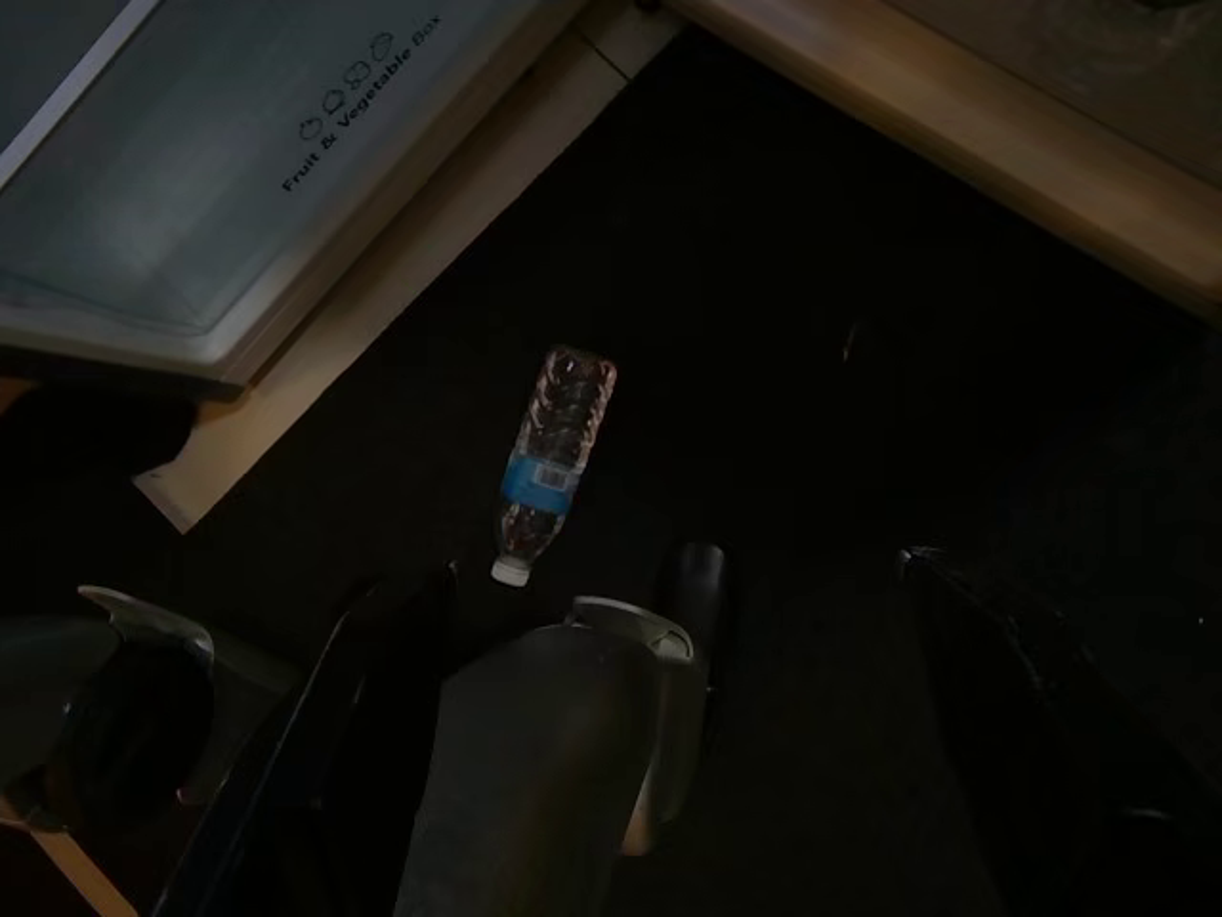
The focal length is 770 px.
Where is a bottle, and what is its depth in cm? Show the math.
Pixel: (550, 461)
Opposite edges: (505, 583), (586, 352)
Apparent size = √((586 − 505)² + (583 − 352)²) = 245 px
True size ≈ 20.2 cm
Depth = focal length × true size / apparent size = 770 × 20.2 / 245 = 63.5 cm
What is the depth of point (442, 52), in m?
0.571
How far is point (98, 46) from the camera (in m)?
0.374
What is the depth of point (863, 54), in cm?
52.3
